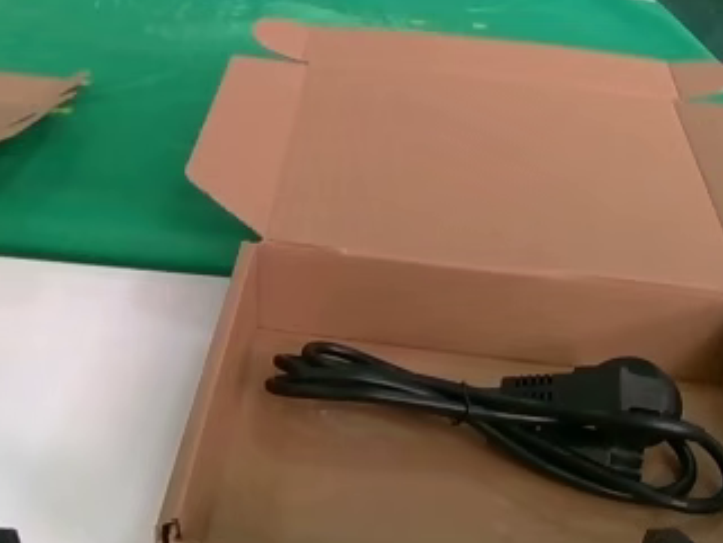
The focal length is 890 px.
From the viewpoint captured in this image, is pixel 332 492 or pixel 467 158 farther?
pixel 467 158

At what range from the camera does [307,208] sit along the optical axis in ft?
1.429

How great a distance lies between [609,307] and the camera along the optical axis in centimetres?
42.0

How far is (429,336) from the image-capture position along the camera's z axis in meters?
0.432

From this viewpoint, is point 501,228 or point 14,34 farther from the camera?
point 14,34

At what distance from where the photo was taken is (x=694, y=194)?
0.474 meters

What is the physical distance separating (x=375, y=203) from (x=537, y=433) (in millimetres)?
136

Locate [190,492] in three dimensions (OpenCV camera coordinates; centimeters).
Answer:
(-5.8, 7.4, 30.0)

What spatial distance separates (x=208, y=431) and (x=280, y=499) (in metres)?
0.051

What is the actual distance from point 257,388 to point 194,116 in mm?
276

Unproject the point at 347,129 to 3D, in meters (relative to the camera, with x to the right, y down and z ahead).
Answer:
(-0.008, -0.080, 0.491)

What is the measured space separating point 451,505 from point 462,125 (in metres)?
0.225

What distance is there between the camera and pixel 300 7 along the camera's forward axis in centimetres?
82.9

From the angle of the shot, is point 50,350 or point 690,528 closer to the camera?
point 690,528

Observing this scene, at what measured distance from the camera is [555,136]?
19.89 inches

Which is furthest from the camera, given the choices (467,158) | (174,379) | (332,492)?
(467,158)

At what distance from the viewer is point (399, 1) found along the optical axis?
860 millimetres

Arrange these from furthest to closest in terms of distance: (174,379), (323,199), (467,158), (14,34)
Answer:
(14,34), (467,158), (323,199), (174,379)

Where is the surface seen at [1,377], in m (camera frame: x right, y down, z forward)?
(-0.168, 0.050, 0.403)

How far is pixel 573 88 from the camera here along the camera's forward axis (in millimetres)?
543

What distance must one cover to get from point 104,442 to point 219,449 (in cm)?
5.5

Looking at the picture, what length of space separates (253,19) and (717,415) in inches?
21.32

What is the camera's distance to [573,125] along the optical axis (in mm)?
514
